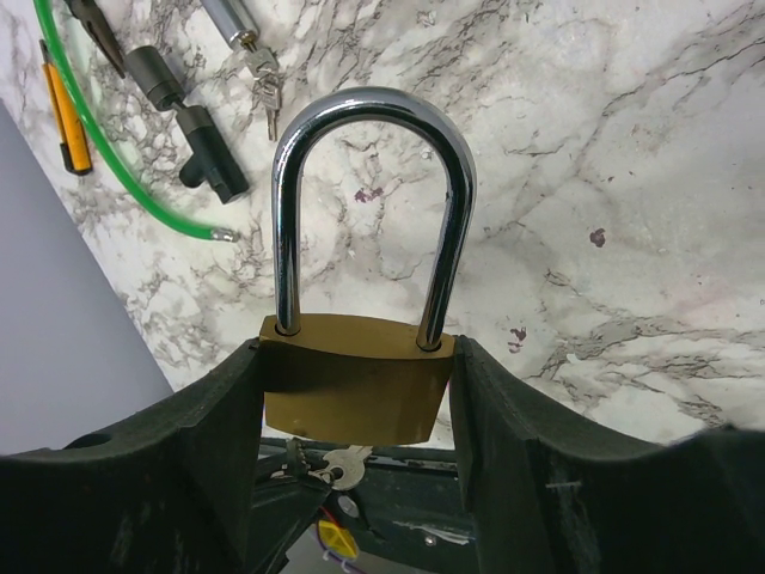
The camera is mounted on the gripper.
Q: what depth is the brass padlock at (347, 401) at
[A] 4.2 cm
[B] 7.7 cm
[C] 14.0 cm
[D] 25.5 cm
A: C
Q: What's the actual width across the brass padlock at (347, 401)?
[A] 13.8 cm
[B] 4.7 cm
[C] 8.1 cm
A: B
